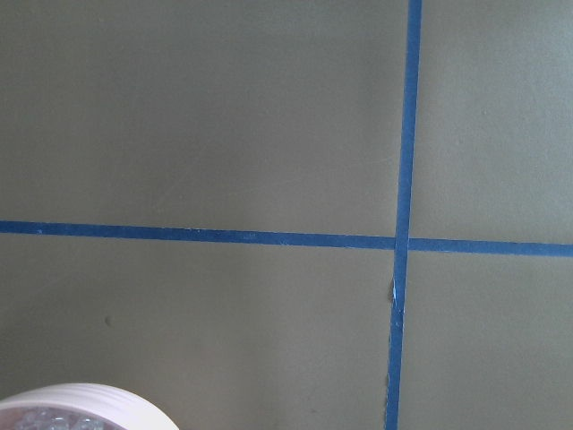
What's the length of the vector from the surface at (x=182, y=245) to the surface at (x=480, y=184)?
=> 9.5 inches
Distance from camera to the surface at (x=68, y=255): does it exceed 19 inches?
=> no
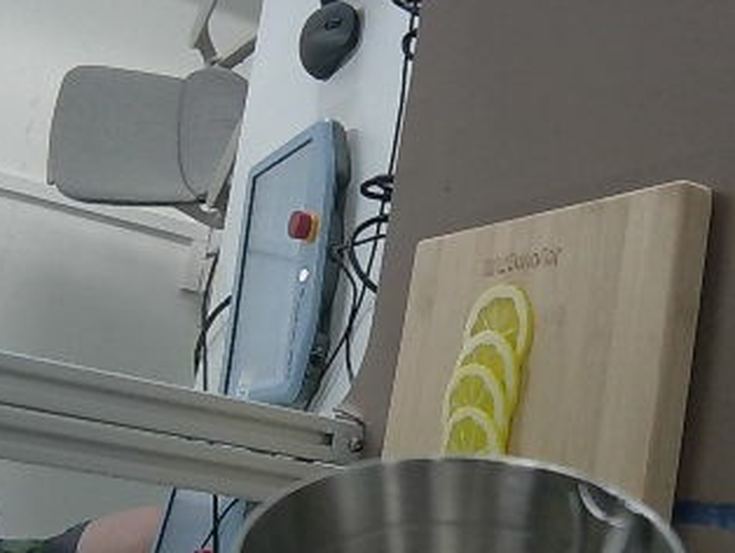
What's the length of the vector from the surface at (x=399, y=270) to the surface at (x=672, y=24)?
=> 10.5 inches
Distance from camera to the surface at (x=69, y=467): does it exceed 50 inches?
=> no
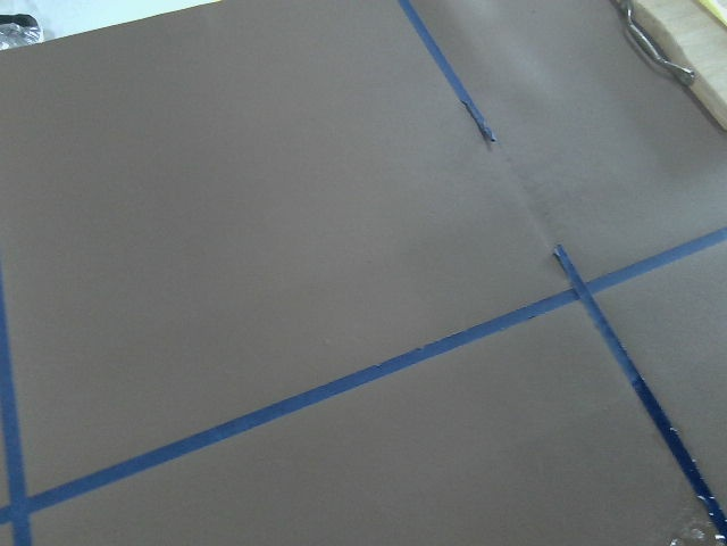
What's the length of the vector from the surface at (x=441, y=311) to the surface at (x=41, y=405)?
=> 11.0 inches
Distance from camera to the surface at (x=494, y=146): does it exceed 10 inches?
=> yes
